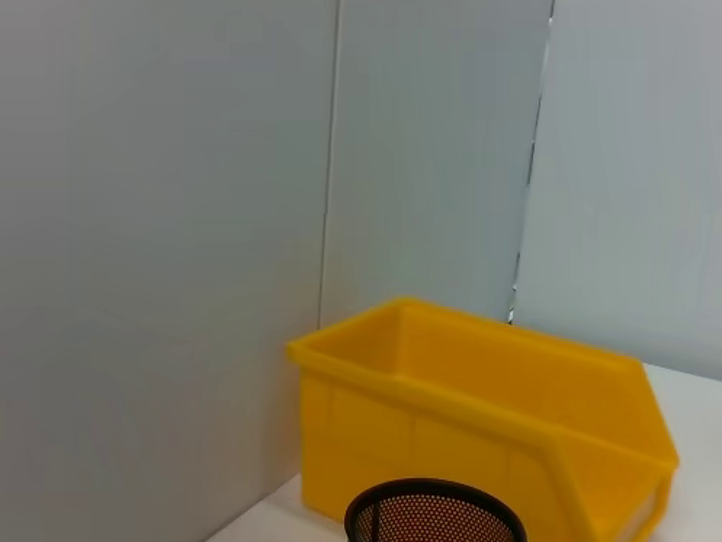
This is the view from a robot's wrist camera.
Operator: Depth of point (x=577, y=291) from the viewer?
A: 56 cm
B: 95 cm
C: 160 cm
D: 269 cm
Robot: B
Operator: Who's closer to the camera, point (x=580, y=262) or the bin @ (x=485, y=416)?
A: point (x=580, y=262)
B: the bin @ (x=485, y=416)
Robot: B
Operator: If I'm looking through this camera, how far away is point (x=712, y=275)?
A: 306 cm
B: 164 cm
C: 88 cm
D: 570 cm
Robot: C
Operator: Which is the closer of the two, point (x=272, y=141) or point (x=298, y=432)?
A: point (x=272, y=141)
B: point (x=298, y=432)
Robot: A
